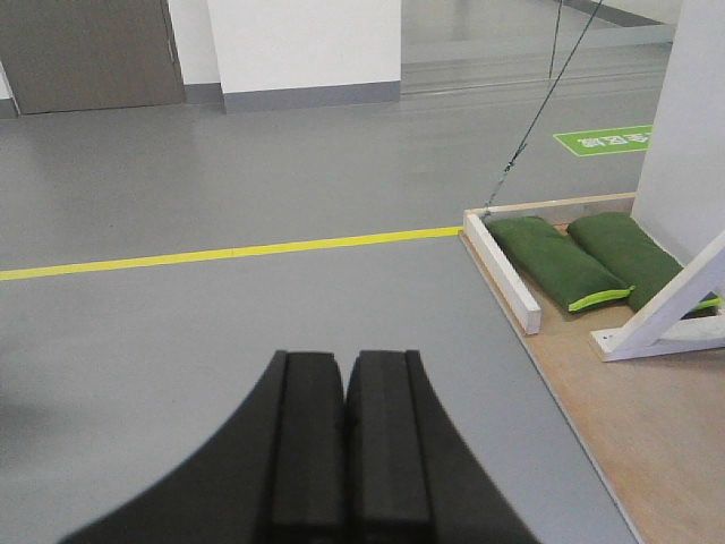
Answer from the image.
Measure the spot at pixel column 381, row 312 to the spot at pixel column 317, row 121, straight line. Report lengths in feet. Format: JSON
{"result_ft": 5.1}
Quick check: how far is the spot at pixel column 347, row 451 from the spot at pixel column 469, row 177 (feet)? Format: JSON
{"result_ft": 7.2}
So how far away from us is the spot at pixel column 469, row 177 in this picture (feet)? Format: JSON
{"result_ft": 7.3}
